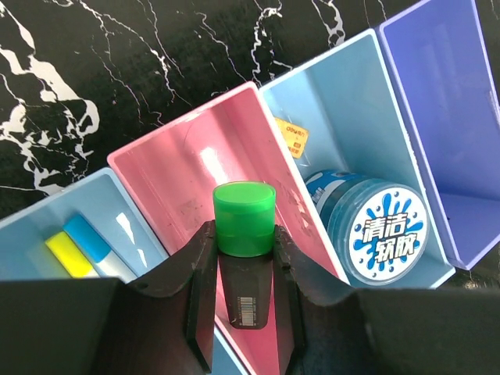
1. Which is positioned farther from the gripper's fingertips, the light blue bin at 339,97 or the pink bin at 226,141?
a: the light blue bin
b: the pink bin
a
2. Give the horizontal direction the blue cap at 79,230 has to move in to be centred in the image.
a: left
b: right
b
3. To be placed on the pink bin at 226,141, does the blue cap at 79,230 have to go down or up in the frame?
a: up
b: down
a
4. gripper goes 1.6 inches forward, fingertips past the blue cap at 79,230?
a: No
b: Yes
b
